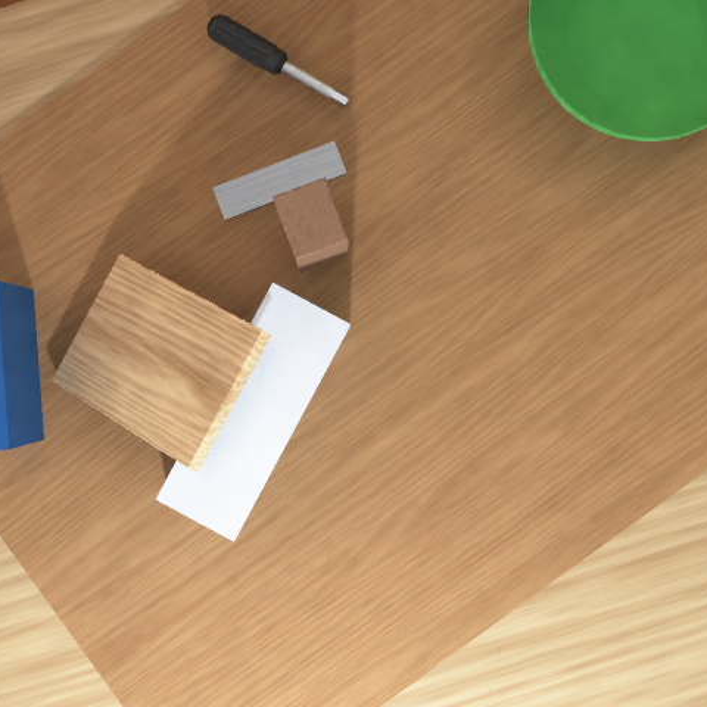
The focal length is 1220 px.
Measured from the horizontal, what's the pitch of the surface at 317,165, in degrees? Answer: 0
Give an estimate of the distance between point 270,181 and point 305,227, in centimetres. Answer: 9.8
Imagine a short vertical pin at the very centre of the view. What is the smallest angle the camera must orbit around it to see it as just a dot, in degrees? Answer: 1
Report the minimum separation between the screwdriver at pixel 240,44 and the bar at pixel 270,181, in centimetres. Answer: 1.9
